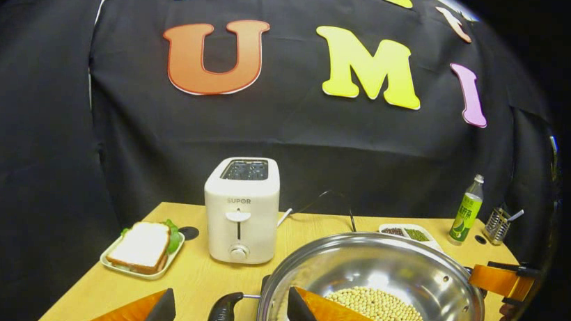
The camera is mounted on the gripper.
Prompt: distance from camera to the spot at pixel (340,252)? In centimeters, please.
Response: approximately 25.4 cm

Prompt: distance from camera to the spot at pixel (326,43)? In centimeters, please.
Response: approximately 59.1 cm

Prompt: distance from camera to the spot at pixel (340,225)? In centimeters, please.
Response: approximately 52.1 cm

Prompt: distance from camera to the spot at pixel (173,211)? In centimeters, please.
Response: approximately 49.8 cm

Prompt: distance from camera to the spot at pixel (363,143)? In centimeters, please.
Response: approximately 65.0 cm

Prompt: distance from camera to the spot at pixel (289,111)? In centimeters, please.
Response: approximately 61.2 cm

